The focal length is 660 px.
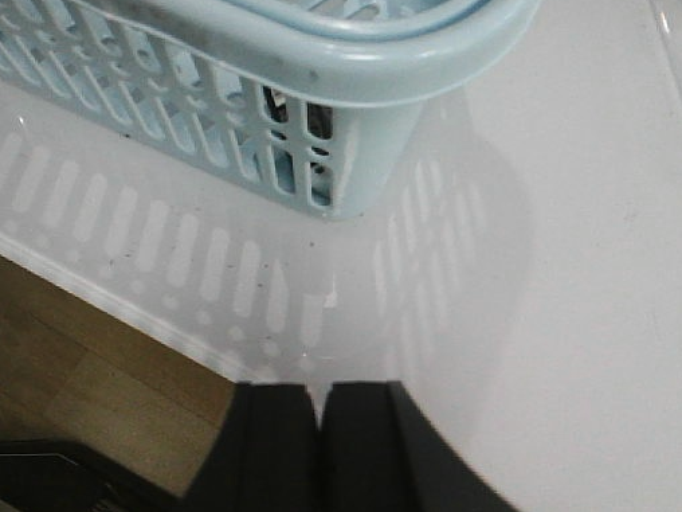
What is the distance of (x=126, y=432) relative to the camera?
109.8 centimetres

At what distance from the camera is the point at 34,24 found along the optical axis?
0.911 ft

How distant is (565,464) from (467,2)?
23.5 cm

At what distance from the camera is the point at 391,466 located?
0.091 metres

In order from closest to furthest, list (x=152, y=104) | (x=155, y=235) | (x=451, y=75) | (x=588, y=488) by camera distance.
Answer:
(x=451, y=75) → (x=152, y=104) → (x=588, y=488) → (x=155, y=235)

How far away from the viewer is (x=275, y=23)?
7.20 inches

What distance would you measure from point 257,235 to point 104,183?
9.3 cm

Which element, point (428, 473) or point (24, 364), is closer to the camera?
point (428, 473)

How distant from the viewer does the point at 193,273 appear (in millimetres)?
352

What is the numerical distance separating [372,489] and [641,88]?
39.4 cm

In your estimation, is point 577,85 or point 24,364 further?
point 24,364

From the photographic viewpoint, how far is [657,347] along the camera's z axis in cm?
35.4

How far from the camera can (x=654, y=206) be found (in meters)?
0.384

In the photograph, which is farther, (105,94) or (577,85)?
(577,85)

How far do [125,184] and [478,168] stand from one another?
20.2cm

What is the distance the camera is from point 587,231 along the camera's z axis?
37.5cm

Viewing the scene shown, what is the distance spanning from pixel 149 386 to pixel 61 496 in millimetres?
226

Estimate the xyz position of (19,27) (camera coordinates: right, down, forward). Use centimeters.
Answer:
(-14.4, -10.2, 29.0)

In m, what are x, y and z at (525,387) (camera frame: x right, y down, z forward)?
(0.093, 0.067, 0.342)

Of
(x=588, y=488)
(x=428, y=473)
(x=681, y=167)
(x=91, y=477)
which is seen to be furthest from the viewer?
(x=91, y=477)

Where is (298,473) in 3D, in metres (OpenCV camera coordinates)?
(-0.006, 0.028, 0.086)

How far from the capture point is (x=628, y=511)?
0.324 m

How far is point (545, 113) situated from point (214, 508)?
14.52 inches
